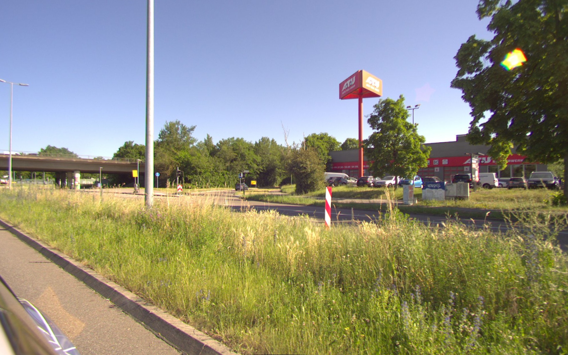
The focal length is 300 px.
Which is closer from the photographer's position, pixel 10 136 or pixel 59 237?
pixel 59 237

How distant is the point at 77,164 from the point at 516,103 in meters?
76.4

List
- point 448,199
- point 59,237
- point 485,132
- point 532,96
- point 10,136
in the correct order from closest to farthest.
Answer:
point 59,237, point 532,96, point 485,132, point 448,199, point 10,136

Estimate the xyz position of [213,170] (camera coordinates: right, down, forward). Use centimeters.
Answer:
(-1736, -149, 7735)

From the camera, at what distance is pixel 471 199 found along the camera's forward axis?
2232cm

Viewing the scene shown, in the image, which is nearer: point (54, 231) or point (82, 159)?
point (54, 231)

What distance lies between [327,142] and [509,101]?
58.2 meters

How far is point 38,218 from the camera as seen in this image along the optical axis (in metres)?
9.27

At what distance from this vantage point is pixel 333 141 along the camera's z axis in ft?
256

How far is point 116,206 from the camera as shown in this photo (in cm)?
959

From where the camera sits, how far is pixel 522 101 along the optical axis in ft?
56.8

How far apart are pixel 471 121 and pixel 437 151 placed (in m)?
36.1

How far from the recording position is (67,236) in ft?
22.0

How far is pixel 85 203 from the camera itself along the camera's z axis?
32.7ft

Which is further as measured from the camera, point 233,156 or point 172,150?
point 233,156

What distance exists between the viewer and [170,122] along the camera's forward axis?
248 feet

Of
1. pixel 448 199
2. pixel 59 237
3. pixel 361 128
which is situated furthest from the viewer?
pixel 361 128

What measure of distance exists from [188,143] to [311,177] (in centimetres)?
4704

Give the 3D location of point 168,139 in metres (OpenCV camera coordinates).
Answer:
(-27.79, -9.02, 73.65)

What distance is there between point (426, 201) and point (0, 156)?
71603 mm

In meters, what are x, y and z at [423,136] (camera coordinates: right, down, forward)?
(13.54, -3.64, 27.79)

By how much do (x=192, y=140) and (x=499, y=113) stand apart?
228 feet

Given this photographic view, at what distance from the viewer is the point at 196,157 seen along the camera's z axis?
73.3m
